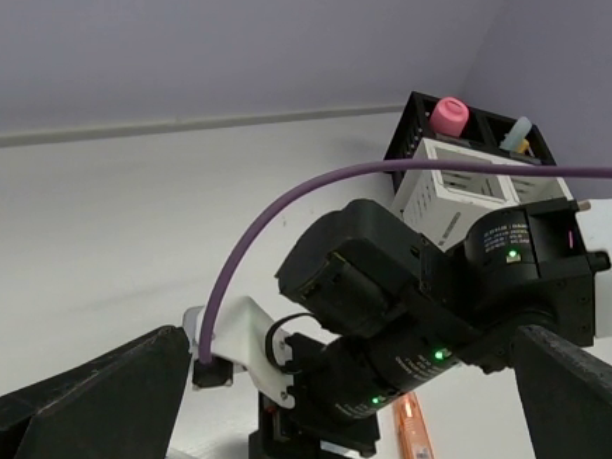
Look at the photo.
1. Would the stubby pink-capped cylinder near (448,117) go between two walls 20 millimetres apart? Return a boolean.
false
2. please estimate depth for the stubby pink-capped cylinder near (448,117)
around 653 millimetres
